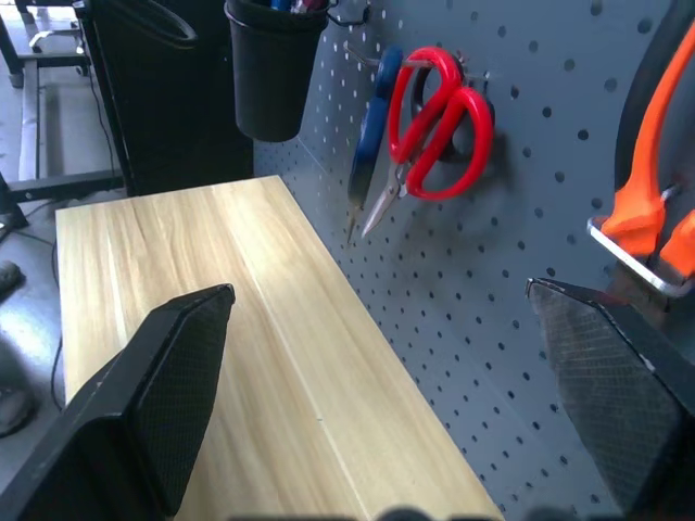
Is point (282, 163) farther from the camera than point (341, 470)? (yes/no)
yes
Point (226, 376) is how far from the camera?
The depth is 38.8 cm.
Is point (276, 383) nearer to the camera than point (344, 317), or the other way round?
Point (276, 383) sits closer.
Distance of point (418, 408) relative to point (428, 477)?
roughly 5.9 cm
What's the range from the camera to point (418, 408)?
The camera is 38.3 cm from point (418, 408).
